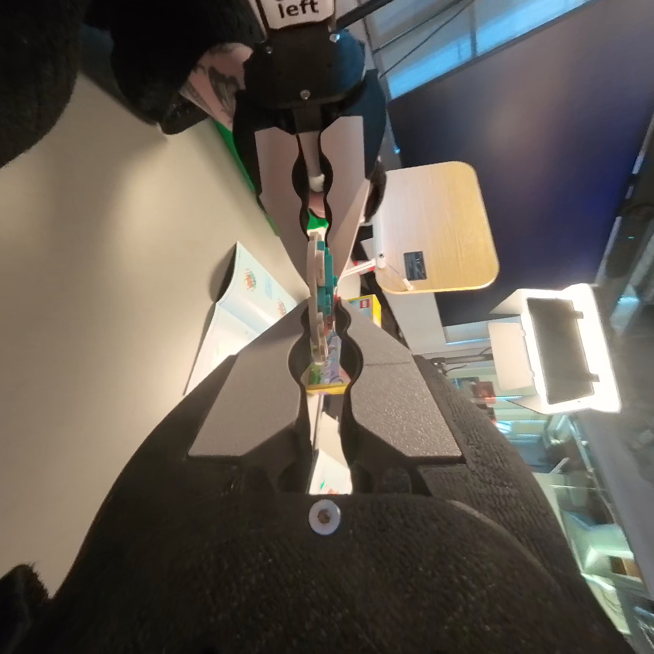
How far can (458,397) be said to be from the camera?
0.079 metres

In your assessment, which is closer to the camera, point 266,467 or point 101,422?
point 266,467

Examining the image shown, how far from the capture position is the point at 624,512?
335.5 cm

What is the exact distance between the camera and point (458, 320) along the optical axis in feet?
7.462

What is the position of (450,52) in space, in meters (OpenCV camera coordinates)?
(0.939, -2.093, 2.093)

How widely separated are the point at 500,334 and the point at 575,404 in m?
0.294

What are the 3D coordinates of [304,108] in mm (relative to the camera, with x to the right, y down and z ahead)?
(-13, -128, 161)

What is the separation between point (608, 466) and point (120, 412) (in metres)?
5.469

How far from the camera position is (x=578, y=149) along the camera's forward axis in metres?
1.228

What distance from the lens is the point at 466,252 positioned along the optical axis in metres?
0.559

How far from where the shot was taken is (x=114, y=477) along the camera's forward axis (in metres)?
0.239

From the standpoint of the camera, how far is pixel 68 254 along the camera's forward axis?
0.235 meters

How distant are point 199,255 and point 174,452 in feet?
1.128

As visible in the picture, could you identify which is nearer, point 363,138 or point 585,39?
point 363,138

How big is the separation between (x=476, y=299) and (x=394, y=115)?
138.1 cm

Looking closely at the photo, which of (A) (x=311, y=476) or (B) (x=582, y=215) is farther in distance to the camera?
(B) (x=582, y=215)

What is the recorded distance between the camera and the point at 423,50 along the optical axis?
209.7 centimetres

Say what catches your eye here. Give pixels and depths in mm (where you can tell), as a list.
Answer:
- yellow lego box (364, 308)
- open instruction booklet (244, 308): 399 mm
- wooden-topped side table (435, 226): 595 mm
